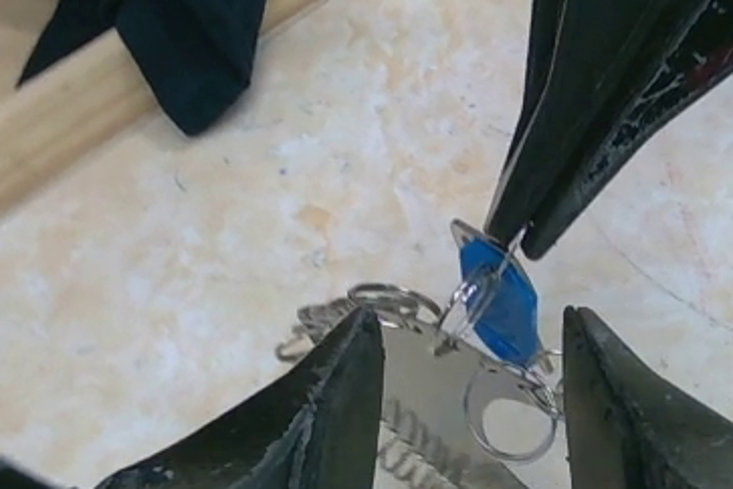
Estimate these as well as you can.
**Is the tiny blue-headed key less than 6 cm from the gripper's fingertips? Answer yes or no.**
yes

